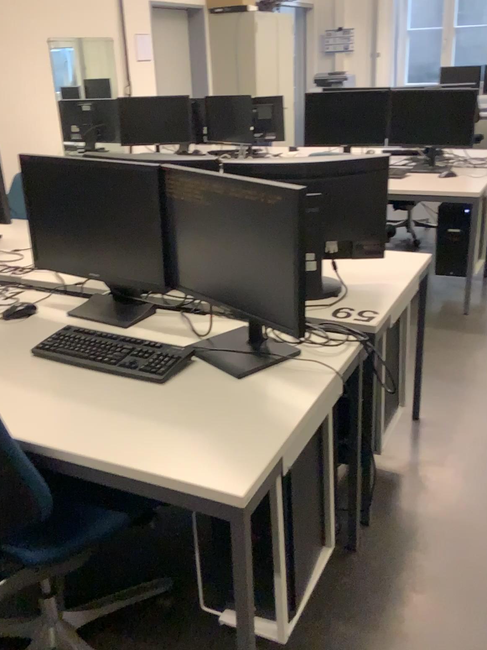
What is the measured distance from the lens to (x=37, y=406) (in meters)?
1.60

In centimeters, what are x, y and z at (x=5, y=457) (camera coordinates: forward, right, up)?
(133, -47, -26)

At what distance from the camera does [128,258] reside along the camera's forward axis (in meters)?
1.99

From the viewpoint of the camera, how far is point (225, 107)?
4855 mm

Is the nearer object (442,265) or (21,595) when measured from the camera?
(21,595)

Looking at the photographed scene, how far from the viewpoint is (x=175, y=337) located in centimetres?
194

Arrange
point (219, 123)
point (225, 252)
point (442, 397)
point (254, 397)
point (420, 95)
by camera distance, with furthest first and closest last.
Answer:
point (219, 123), point (420, 95), point (442, 397), point (225, 252), point (254, 397)

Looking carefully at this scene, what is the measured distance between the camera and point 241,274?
66.6 inches

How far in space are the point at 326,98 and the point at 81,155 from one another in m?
2.97

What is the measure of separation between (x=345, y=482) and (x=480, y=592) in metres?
0.55

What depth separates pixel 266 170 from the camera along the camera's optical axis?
2.02 m

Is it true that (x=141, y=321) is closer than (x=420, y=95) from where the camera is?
Yes

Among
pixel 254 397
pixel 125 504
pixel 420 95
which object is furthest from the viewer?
pixel 420 95

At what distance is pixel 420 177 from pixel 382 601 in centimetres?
263

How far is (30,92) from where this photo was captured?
4.52 metres

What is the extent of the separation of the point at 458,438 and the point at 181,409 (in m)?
1.57

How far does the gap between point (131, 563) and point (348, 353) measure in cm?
100

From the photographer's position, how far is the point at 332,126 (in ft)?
15.0

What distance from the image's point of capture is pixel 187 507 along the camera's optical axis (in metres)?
1.32

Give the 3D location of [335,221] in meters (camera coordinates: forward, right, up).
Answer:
(2.24, 0.31, 0.35)

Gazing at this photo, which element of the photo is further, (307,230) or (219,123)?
(219,123)

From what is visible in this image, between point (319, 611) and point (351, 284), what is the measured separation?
104 centimetres

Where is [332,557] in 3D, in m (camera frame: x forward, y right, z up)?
(2.11, 0.28, -0.73)
